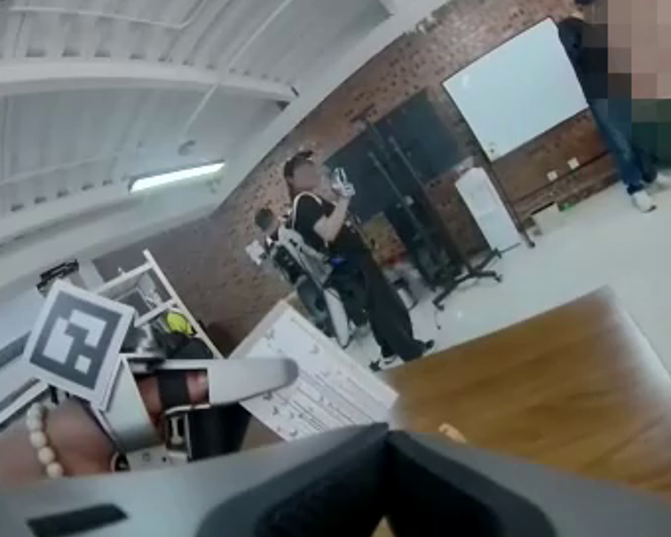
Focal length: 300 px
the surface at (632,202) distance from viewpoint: 166 centimeters
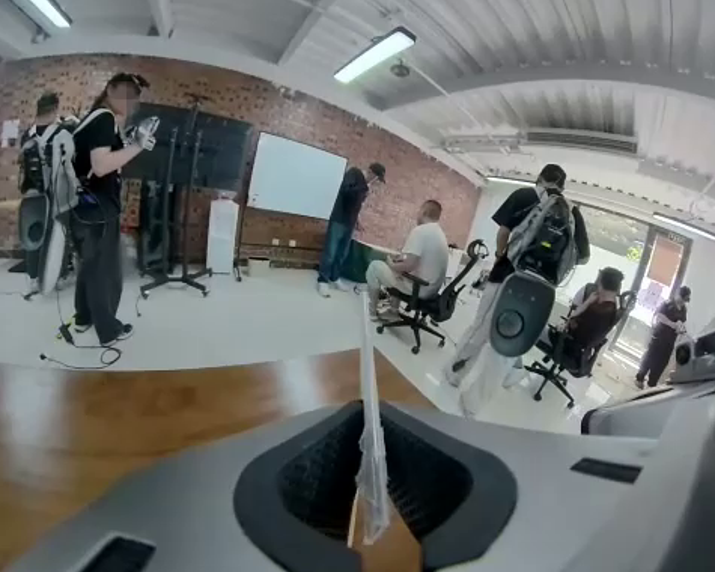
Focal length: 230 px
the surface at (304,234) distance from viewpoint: 326 centimeters
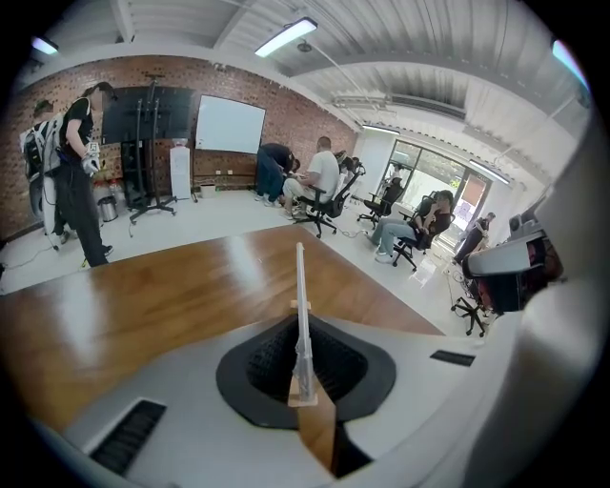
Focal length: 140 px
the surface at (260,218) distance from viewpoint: 206 centimeters
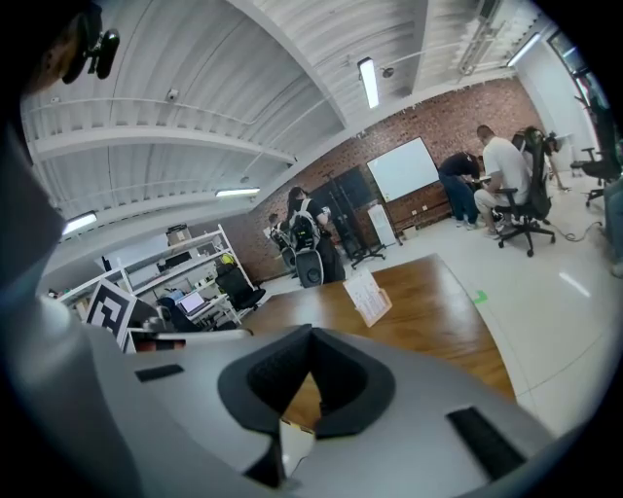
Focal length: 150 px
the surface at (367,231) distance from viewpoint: 321 centimeters
